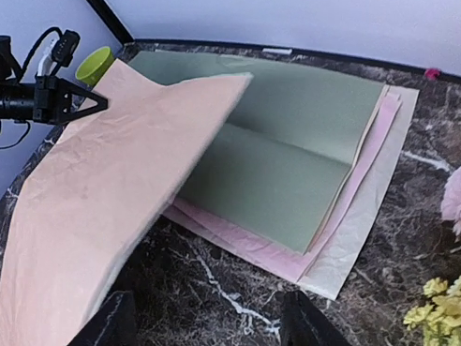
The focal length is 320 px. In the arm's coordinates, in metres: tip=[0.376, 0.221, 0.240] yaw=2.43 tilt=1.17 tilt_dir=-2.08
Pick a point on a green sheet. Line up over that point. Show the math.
Green sheet: at (270, 175)
Going straight down, the gripper lands at: (316, 337)
Offset right in the image ≈ -0.026 m
Offset up in the image ≈ 0.189 m
Image right, in the arm's axes = (cos(yaw), sin(yaw)) = (cos(2.43), sin(2.43)) = (-0.757, 0.653)
Image up, in the arm's axes = (-sin(yaw), cos(yaw)) = (-0.653, -0.757)
Move = offset right × image right + offset up × image up = -0.026 × (-0.757, 0.653) + 0.189 × (-0.653, -0.757) = (-0.104, -0.160) m
Goal = tip + move = (0.376, 0.221) + (-0.104, -0.160) = (0.272, 0.061) m
Length of the move = √((-0.104)² + (-0.160)²) = 0.191 m
Lined up before the move (within 0.02 m)? 0.191 ≥ 0.02, so no
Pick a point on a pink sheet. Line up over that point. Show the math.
Pink sheet: at (264, 253)
Going straight down, the gripper lands at: (316, 337)
Offset right in the image ≈ -0.043 m
Offset up in the image ≈ 0.096 m
Image right, in the arm's axes = (cos(yaw), sin(yaw)) = (cos(2.43), sin(2.43)) = (-0.757, 0.653)
Image up, in the arm's axes = (-sin(yaw), cos(yaw)) = (-0.653, -0.757)
Move = offset right × image right + offset up × image up = -0.043 × (-0.757, 0.653) + 0.096 × (-0.653, -0.757) = (-0.030, -0.101) m
Goal = tip + move = (0.376, 0.221) + (-0.030, -0.101) = (0.346, 0.120) m
Length of the move = √((-0.030)² + (-0.101)²) = 0.105 m
Lined up before the move (within 0.02 m)? 0.105 ≥ 0.02, so no
